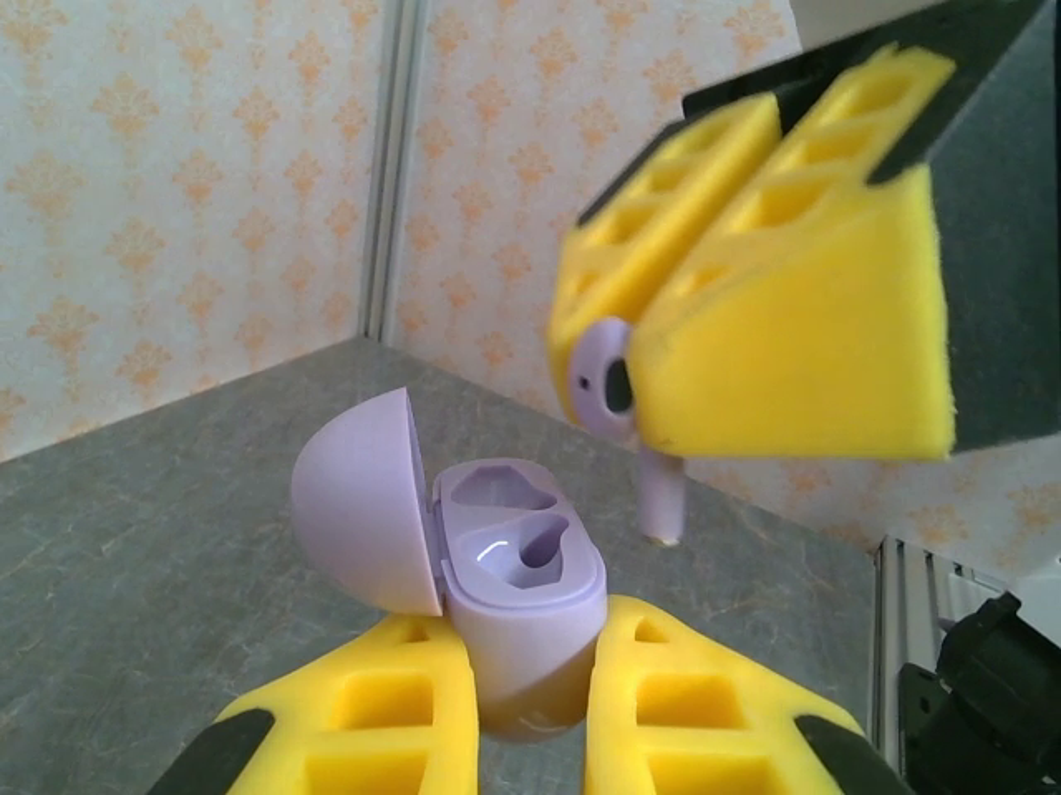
> How much jaw opening does the lid at x=362, y=520 require, in mm? Answer in JSON.
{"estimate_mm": 18}
> If you measured the lid at x=362, y=520 with a tape, what would you get along its longest side, in mm? Answer in JSON.
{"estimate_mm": 26}
> At what distance from the camera does the lavender charging case at x=494, y=554 appear, in mm? Answer in JSON.
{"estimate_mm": 91}
